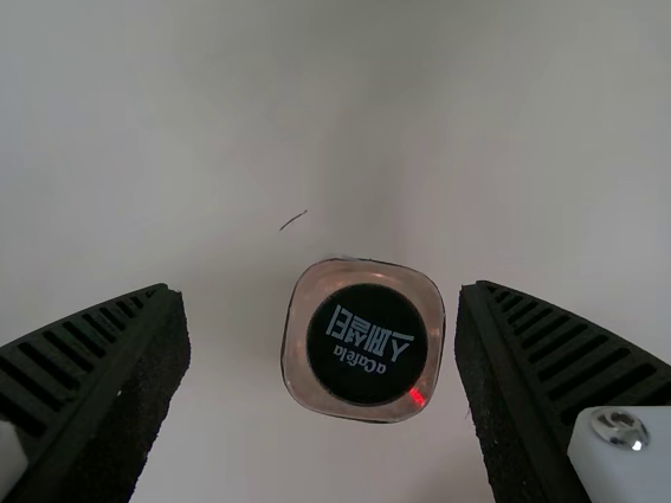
The surface at (78, 394) and the surface at (45, 51) differ in depth, and the closer of them is the surface at (78, 394).
The depth of the surface at (401, 346) is 14.2 cm.
Along the camera's viewing axis, the surface at (82, 154) is 32.9 cm out.
From the lens, the surface at (246, 15) is about 33.9 cm away.
In this image, the depth of the surface at (307, 501) is roughly 29.4 cm.
